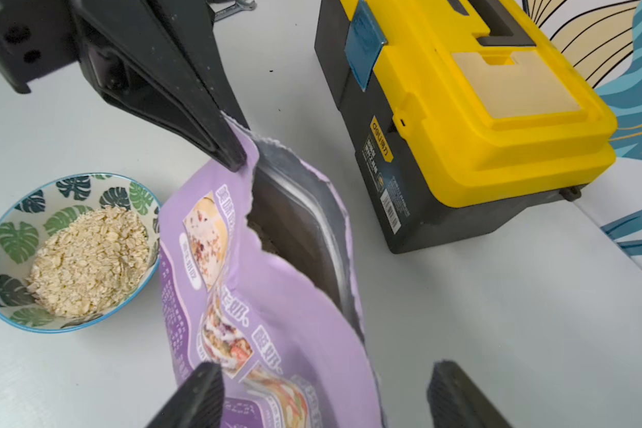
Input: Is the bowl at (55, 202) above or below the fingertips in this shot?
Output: Above
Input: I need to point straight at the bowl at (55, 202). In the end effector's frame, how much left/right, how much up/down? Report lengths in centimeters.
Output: Left: 23.0 centimeters, down: 5.7 centimeters
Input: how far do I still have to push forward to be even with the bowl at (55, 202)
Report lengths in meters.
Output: Approximately 0.188 meters
